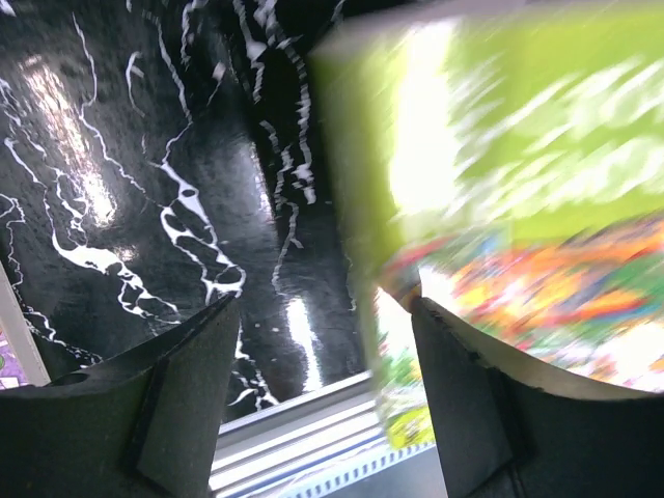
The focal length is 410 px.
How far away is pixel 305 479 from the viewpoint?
40.7 cm

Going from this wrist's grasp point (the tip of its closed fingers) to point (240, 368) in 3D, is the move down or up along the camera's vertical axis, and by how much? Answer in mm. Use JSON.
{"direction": "down", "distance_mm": 68}

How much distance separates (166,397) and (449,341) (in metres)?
0.069

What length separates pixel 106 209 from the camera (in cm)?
21.2

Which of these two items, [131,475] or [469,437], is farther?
[469,437]

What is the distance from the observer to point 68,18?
0.169 meters

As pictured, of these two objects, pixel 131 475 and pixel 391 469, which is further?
pixel 391 469

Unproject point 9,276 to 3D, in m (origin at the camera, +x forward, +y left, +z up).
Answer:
(0.211, 0.171, -0.012)

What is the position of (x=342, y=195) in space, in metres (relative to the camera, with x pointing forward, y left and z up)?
(0.258, -0.006, 0.037)

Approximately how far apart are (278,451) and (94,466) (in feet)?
1.132

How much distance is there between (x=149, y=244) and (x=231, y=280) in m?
0.056

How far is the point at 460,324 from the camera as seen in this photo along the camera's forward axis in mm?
113

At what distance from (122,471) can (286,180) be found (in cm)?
19.2

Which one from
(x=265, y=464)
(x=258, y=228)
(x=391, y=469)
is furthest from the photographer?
(x=391, y=469)

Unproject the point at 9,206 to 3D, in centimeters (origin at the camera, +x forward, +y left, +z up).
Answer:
(19.6, 15.8, 2.2)

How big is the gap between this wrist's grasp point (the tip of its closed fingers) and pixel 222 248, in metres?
0.121

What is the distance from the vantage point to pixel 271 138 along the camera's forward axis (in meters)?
0.226

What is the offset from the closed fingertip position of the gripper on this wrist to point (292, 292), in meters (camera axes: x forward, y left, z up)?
(0.136, 0.027, -0.008)

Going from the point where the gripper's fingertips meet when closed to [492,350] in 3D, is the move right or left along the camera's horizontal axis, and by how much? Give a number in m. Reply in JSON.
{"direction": "right", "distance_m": 0.039}

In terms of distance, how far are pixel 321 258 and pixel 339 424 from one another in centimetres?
19.2

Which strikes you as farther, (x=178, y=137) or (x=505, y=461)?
(x=178, y=137)

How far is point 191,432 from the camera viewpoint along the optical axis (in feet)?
0.317

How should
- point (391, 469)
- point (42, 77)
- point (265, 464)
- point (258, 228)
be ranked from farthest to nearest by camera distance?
point (391, 469) > point (265, 464) > point (258, 228) > point (42, 77)

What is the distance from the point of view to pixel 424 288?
14.8 cm

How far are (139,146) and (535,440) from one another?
20.9 centimetres

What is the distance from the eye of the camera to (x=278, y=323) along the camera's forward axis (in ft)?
0.967

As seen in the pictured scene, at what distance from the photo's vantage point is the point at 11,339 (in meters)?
0.221
